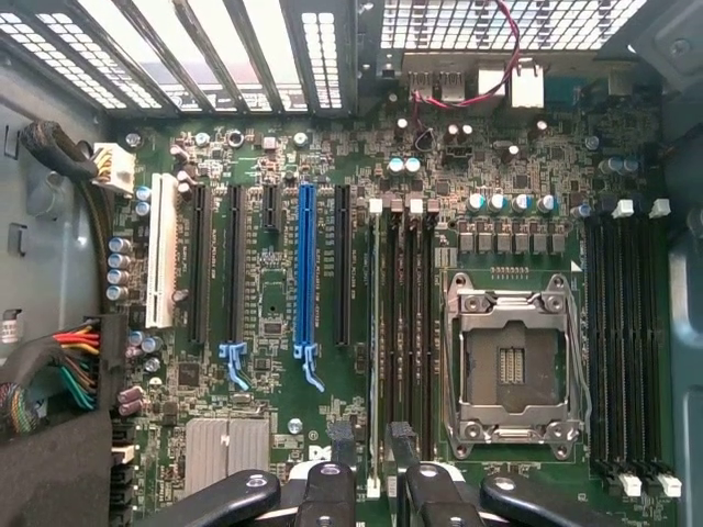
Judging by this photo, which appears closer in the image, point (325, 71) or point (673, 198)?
point (325, 71)

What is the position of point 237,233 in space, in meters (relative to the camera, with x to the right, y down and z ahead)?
(-0.065, -0.020, 0.249)

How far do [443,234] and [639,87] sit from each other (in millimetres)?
145

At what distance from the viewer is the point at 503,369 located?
243mm

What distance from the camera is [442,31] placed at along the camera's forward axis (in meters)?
0.21

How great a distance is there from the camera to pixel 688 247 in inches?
9.39

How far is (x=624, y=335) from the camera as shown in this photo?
244 millimetres

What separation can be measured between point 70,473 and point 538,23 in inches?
11.65

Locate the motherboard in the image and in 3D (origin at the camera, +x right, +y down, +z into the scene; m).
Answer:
[275,298], at (-0.044, 0.017, 0.251)

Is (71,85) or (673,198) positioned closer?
(71,85)

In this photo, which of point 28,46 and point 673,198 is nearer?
point 28,46

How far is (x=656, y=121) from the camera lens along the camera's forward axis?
255 millimetres

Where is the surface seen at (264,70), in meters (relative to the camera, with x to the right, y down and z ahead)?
(-0.041, -0.095, 0.206)

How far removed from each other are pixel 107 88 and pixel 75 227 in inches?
3.02

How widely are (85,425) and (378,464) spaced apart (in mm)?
149

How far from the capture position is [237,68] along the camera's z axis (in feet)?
0.68

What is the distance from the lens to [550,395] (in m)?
0.24

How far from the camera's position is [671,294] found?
0.809 ft
